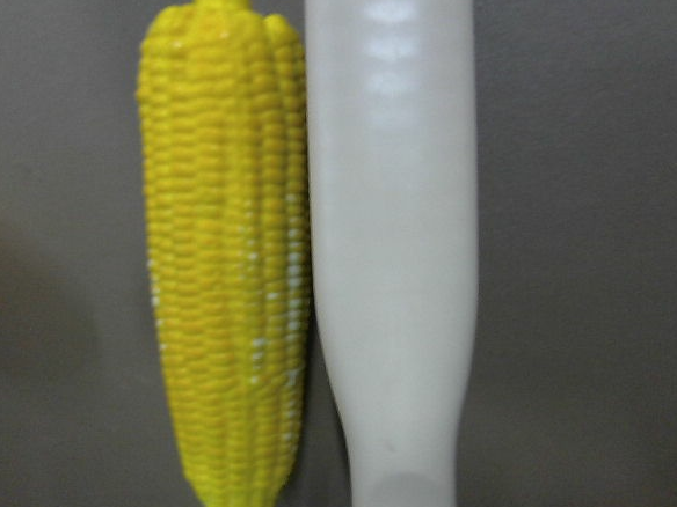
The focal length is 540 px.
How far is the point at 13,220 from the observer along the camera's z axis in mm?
225

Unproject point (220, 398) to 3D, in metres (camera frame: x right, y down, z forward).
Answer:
(-0.035, 0.044, 0.162)

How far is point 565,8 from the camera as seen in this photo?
0.175 m

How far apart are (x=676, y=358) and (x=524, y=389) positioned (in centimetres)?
5.1

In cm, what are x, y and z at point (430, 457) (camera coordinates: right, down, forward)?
(2.0, 4.5, 11.8)

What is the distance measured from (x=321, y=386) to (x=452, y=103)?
4.90 inches

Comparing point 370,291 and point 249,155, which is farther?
point 249,155

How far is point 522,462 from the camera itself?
0.194 m

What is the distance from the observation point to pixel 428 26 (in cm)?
11.4

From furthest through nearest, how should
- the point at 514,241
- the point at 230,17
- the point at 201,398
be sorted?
the point at 514,241 → the point at 201,398 → the point at 230,17

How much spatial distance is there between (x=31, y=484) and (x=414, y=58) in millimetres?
243

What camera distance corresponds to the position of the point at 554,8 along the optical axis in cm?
17.6

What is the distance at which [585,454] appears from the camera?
0.622 feet

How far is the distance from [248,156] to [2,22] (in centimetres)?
14.8

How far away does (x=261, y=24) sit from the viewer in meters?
0.141

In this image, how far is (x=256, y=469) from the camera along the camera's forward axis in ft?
0.570

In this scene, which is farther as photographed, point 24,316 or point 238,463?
point 24,316

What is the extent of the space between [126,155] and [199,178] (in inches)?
3.29

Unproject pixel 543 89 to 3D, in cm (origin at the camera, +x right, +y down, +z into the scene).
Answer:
(6.9, -5.5, 18.0)

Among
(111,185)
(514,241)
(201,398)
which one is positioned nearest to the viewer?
(201,398)

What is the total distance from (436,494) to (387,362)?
32 millimetres

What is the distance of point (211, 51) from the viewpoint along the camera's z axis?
0.449ft

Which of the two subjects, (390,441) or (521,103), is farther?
(521,103)
